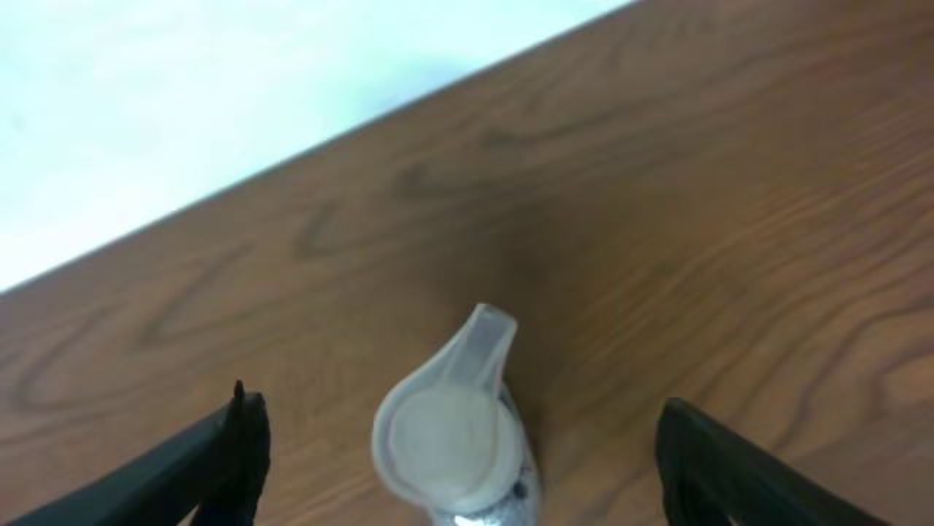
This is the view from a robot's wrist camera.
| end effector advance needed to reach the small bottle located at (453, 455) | 3 centimetres |
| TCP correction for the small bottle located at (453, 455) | 0 centimetres to the left, 4 centimetres down |
